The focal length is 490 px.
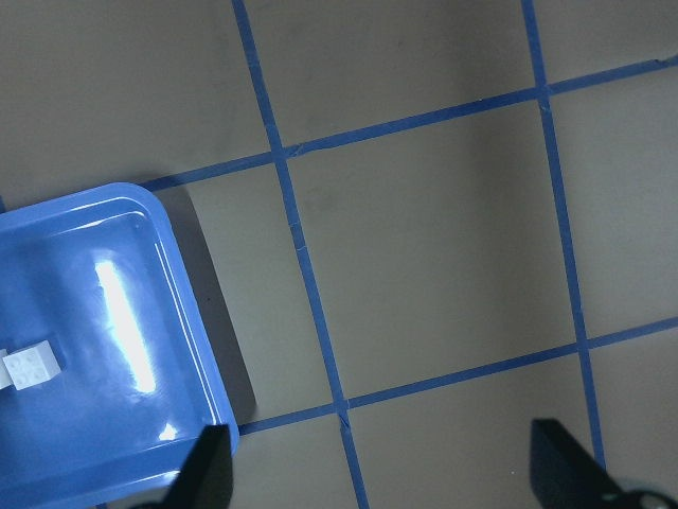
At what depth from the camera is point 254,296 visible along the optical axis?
446mm

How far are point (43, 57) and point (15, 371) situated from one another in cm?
26.7

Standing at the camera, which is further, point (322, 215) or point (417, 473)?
point (417, 473)

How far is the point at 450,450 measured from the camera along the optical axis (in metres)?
0.48

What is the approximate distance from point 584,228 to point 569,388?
0.15 metres

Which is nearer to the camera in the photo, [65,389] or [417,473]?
[65,389]

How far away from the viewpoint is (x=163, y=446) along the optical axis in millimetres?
461

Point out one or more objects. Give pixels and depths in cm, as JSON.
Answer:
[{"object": "free block", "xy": [30, 366], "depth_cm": 42.4}]

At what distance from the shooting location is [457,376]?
0.47 m

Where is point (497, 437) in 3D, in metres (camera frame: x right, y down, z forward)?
(0.152, 0.178, 0.480)

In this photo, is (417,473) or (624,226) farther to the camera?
(417,473)

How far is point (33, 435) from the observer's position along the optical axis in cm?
45.5

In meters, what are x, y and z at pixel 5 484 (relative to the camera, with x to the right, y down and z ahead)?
(-0.317, 0.217, 0.460)

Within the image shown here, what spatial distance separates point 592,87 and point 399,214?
0.20m

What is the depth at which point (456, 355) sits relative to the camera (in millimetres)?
464

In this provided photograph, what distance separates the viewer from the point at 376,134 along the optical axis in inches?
16.87

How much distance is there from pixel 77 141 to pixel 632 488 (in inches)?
24.50

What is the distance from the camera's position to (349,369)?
46.1 centimetres
